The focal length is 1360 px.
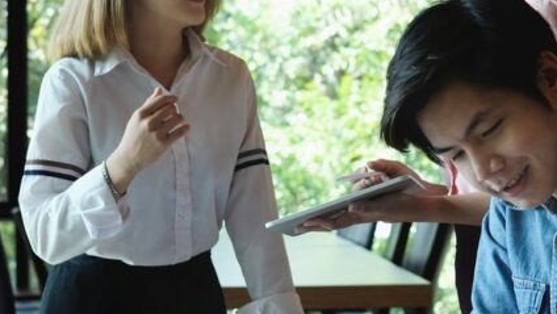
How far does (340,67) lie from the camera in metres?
7.75

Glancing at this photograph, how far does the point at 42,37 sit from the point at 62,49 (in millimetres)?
5444

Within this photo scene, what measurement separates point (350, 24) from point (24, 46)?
1836 mm

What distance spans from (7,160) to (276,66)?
160 centimetres

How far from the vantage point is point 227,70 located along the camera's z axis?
2331mm

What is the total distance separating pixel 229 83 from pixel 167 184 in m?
0.23

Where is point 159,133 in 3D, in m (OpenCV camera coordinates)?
(-0.17, -0.03, 1.92)

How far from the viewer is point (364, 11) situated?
7.72 m

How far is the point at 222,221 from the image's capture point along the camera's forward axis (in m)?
2.32

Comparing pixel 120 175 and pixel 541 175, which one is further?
pixel 120 175

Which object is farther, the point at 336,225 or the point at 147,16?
the point at 147,16

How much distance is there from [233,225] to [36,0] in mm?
5574

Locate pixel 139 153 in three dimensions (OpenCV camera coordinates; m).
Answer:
(-0.20, -0.01, 1.93)

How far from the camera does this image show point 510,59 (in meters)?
1.49

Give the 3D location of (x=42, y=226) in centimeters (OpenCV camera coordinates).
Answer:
(-36, 11, 210)

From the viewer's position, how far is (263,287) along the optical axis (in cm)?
227

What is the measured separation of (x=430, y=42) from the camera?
146 centimetres

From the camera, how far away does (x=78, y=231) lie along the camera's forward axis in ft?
6.75

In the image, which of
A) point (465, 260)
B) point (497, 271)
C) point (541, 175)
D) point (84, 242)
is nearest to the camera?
point (541, 175)

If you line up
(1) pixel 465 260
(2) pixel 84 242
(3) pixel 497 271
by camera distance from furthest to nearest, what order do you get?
1. (1) pixel 465 260
2. (2) pixel 84 242
3. (3) pixel 497 271

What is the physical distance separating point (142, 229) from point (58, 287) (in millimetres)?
165

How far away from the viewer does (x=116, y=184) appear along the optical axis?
200 cm

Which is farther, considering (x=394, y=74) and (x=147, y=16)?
(x=147, y=16)
